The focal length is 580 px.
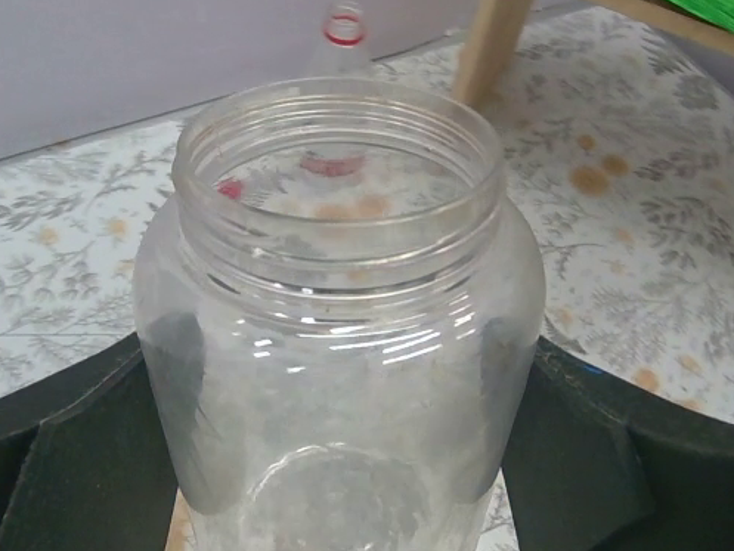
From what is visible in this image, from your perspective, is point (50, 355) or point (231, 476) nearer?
point (231, 476)

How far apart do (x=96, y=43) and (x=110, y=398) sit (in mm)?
509

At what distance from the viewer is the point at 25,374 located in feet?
1.398

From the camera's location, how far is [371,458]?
82mm

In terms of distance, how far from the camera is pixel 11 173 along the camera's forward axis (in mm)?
518

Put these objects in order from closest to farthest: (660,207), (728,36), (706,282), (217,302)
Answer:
(217,302)
(728,36)
(706,282)
(660,207)

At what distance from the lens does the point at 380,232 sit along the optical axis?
70mm

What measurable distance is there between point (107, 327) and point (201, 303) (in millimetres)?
420

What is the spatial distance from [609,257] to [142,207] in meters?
0.428

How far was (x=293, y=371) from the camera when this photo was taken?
0.074 metres

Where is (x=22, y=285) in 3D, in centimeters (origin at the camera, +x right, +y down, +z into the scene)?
(-28.2, 0.9, 46.2)

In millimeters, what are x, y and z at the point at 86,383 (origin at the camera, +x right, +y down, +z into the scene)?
(-46, 18, 93)

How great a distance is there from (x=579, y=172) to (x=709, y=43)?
21.3 cm

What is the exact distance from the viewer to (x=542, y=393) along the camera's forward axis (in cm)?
10.5

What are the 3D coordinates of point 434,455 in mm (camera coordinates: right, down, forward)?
(10, 26, 85)

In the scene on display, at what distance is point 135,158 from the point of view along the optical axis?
541mm

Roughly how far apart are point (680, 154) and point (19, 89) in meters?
0.657

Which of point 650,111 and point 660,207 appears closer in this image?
point 660,207

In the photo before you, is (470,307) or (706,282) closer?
(470,307)

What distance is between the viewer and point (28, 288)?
461mm

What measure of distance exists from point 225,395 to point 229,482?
1.9cm

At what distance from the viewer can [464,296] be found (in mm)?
78

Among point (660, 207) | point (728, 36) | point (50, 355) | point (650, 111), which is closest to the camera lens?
point (728, 36)
